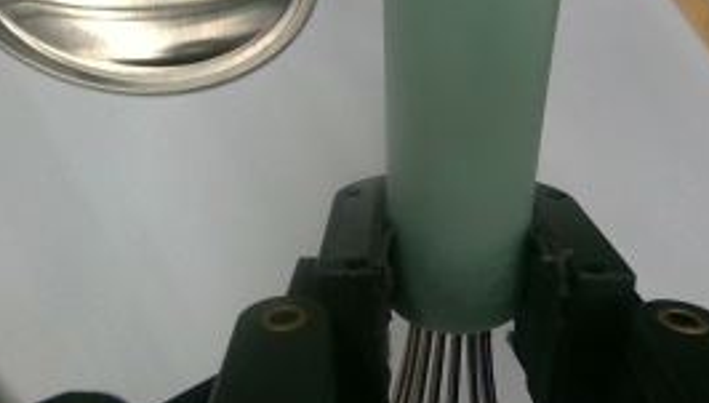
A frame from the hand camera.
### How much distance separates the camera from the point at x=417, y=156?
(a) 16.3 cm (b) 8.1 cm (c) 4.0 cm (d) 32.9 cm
b

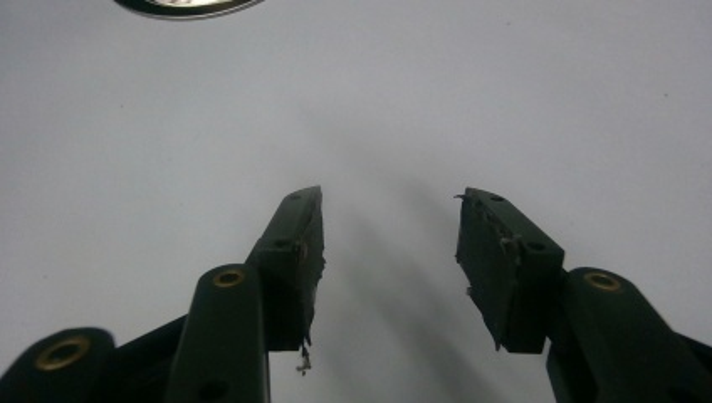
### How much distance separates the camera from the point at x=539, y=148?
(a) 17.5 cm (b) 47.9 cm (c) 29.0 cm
a

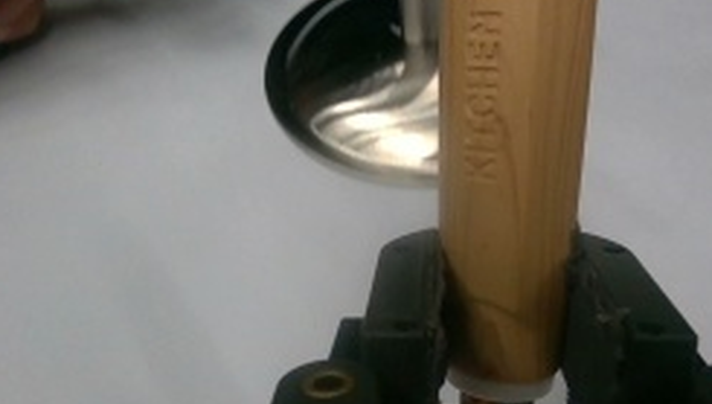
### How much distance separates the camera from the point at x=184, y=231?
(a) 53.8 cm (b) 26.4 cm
b

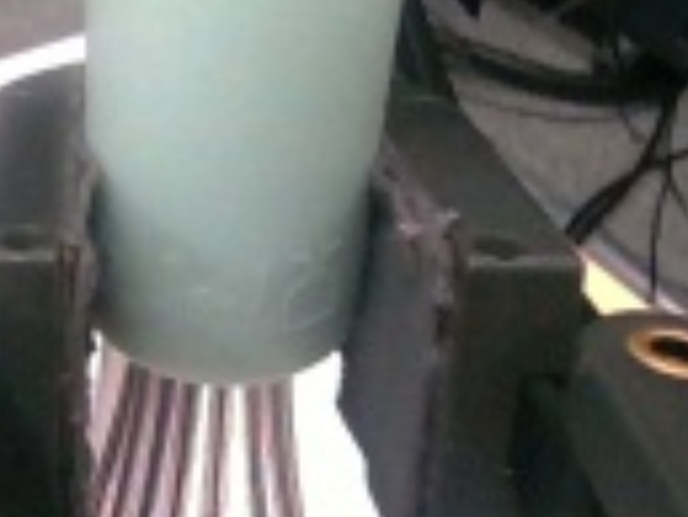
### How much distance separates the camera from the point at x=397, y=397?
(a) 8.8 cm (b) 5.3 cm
a

